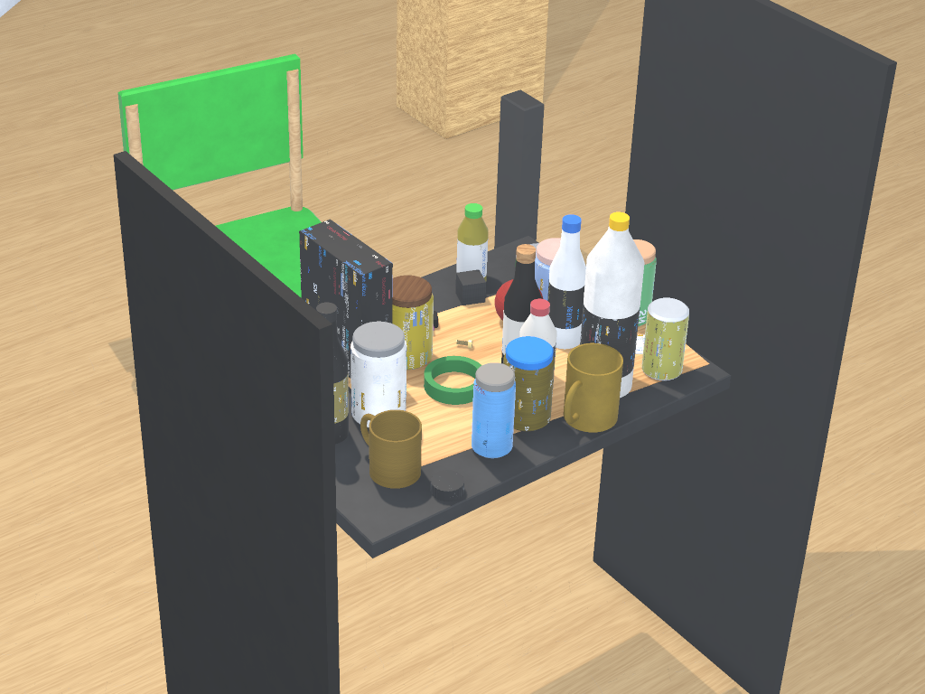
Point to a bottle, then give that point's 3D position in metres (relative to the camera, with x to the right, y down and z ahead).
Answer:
(472, 241), at (0.018, -0.179, 2.986)

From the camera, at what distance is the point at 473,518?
3963mm

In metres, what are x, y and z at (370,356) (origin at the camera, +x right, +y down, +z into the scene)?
(-0.137, 0.014, 2.630)

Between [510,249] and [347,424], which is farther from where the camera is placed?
[510,249]

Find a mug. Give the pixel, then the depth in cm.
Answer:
[593, 387], 266.8 cm

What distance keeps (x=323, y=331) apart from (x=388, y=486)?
0.45m

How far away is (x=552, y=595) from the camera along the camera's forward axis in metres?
3.77

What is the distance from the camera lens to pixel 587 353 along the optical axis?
2732 millimetres

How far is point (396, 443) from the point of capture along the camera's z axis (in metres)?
2.55

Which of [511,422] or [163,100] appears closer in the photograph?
[511,422]

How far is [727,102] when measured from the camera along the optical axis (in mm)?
3009

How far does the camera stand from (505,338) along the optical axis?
9.159 feet

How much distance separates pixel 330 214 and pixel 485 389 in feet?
8.23

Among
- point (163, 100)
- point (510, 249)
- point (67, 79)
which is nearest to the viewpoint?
point (510, 249)

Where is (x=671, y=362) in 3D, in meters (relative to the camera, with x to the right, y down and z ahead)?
(0.334, 0.025, 2.810)

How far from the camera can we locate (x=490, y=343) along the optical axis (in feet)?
9.53

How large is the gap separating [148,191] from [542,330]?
636mm

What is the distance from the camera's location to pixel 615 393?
2694mm

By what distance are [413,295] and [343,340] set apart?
0.433 ft
